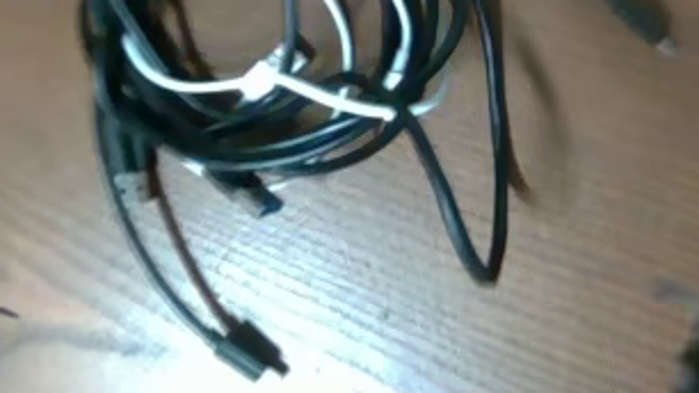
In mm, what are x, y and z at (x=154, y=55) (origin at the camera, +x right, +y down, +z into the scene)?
(-73, -52, 268)

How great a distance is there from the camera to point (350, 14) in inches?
10.40

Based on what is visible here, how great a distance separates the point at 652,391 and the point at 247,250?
0.484 feet

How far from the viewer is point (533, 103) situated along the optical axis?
0.833 ft

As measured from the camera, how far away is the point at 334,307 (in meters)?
0.279

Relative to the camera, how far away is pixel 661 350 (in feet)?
0.835

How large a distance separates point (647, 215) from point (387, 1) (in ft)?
0.369

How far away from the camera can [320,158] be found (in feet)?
0.885

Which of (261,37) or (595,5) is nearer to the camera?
(595,5)

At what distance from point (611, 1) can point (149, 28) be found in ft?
0.544

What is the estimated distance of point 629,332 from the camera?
0.840 feet

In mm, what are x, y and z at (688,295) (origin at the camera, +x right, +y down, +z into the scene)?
(109, 32, 251)

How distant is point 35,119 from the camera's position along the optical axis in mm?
299

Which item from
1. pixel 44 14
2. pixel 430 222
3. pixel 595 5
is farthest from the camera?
pixel 44 14

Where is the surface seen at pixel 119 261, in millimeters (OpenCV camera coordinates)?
(-93, 26, 298)

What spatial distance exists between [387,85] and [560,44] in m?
0.060

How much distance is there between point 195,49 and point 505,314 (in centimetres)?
14.9

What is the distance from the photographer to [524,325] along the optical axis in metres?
0.264

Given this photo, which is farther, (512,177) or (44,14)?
(44,14)

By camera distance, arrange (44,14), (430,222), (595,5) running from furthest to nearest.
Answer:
(44,14), (430,222), (595,5)

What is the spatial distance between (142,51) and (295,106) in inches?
2.39

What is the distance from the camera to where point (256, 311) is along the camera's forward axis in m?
0.286

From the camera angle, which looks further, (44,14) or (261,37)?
(44,14)
